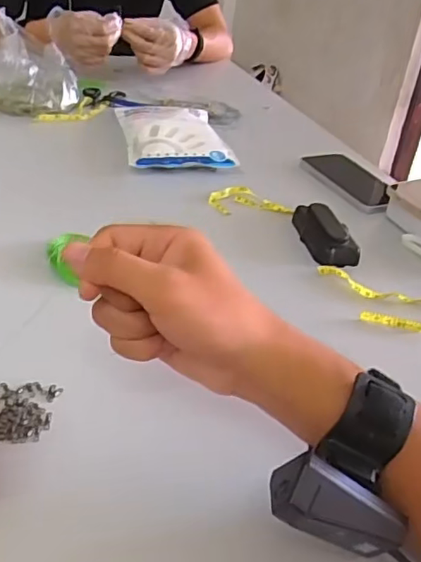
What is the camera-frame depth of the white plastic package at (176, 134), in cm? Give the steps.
Edge pixels: (114, 110), (239, 163)
True size across the view ≈ 19.5 cm
Size in pixels = √((239 - 114)² + (163 - 110)²) = 136 px
Focal length ≈ 560 px
Depth = focal length · true size / size in pixels = 560 · 19.5 / 136 = 80.3 cm
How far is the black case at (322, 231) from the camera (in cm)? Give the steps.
Edge pixels: (302, 205), (344, 267)
True size across the view ≈ 8.2 cm
Size in pixels = √((344 - 302)² + (267 - 205)²) = 75 px
Depth = focal length · true size / size in pixels = 560 · 8.2 / 75 = 61.2 cm
